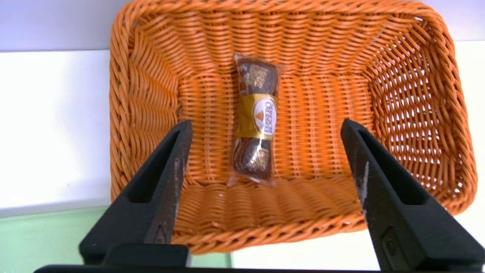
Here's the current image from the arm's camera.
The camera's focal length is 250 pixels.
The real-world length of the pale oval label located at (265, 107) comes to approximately 3.4 cm.
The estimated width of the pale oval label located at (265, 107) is 2.3 cm.
